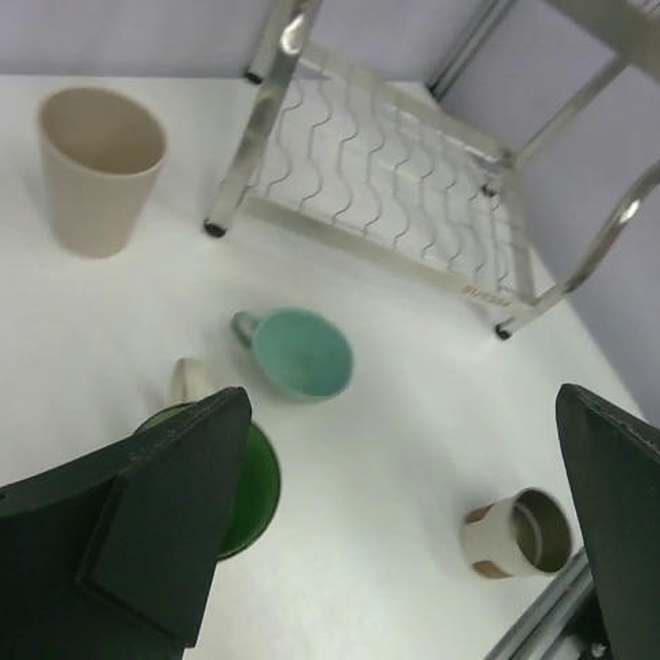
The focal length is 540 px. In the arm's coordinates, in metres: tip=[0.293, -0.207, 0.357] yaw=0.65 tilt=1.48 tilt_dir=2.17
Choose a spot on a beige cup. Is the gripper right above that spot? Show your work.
Beige cup: pixel (102, 140)
Where the gripper would land: (181, 580)
Gap right in the picture ≈ -0.151 m
Gap up in the picture ≈ 0.305 m
Picture right, in the arm's axes = (cos(yaw), sin(yaw)) = (cos(0.65), sin(0.65)) = (0.796, 0.605)
Picture up, in the arm's axes = (-sin(yaw), cos(yaw)) = (-0.605, 0.796)
Move = gap right × picture right + gap up × picture up = -0.151 × (0.796, 0.605) + 0.305 × (-0.605, 0.796) = (-0.305, 0.151) m
Goal = tip + move = (0.293, -0.207) + (-0.305, 0.151) = (-0.012, -0.056) m
Length of the move = √((-0.305)² + 0.151²) = 0.340 m
Lined up (within 0.02 m)? 0.340 ≥ 0.02, so no
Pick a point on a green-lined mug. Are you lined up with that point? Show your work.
Green-lined mug: pixel (303, 354)
Where the gripper would land: (181, 580)
Gap right in the picture ≈ 0.063 m
Gap up in the picture ≈ 0.206 m
Picture right, in the arm's axes = (cos(yaw), sin(yaw)) = (cos(0.65), sin(0.65)) = (0.796, 0.605)
Picture up, in the arm's axes = (-sin(yaw), cos(yaw)) = (-0.605, 0.796)
Move = gap right × picture right + gap up × picture up = 0.063 × (0.796, 0.605) + 0.206 × (-0.605, 0.796) = (-0.074, 0.202) m
Goal = tip + move = (0.293, -0.207) + (-0.074, 0.202) = (0.219, -0.005) m
Length of the move = √((-0.074)² + 0.202²) = 0.215 m
Lined up (within 0.02 m)? 0.215 ≥ 0.02, so no
